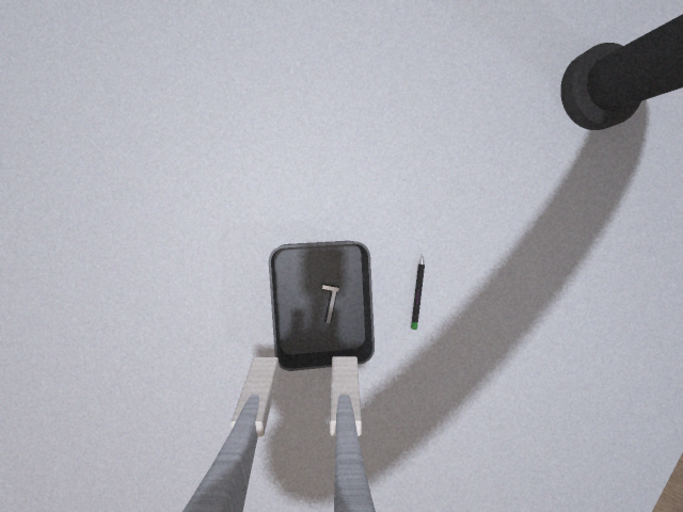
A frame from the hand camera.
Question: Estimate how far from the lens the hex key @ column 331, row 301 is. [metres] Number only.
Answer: 0.353

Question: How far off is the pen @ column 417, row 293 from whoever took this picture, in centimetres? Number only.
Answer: 36.7

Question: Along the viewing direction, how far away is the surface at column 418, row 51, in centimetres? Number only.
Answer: 35.6

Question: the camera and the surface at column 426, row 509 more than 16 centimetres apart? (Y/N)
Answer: Y

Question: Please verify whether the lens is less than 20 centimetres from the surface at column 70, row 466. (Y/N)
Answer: N

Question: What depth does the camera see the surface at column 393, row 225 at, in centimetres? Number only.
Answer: 36.6

